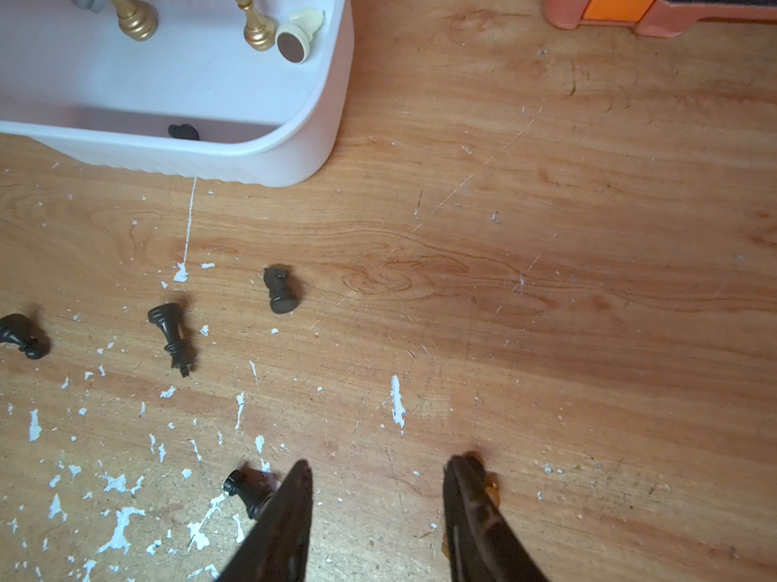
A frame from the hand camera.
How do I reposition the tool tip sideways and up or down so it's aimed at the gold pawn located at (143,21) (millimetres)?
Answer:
Left by 196 mm, then up by 149 mm
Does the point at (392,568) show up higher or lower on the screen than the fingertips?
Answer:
Lower
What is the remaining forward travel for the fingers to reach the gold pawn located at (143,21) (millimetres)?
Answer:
~267 mm
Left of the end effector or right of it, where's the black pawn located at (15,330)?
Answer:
Left
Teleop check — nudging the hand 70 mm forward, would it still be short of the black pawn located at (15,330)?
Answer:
Yes
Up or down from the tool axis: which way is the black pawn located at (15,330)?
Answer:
Down
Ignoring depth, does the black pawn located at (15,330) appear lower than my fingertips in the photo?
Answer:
No
